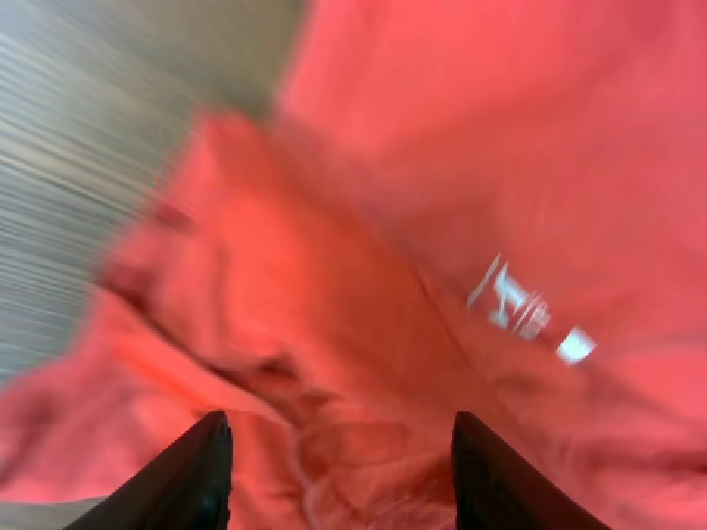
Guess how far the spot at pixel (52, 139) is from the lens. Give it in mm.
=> 147 millimetres
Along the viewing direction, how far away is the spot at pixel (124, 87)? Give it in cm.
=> 15.0 centimetres
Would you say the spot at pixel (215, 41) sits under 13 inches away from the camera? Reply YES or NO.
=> YES
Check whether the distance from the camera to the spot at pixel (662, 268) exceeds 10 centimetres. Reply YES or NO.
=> YES
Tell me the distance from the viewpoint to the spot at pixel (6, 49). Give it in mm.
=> 139 millimetres
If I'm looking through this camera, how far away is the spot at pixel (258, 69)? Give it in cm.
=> 16.0 centimetres
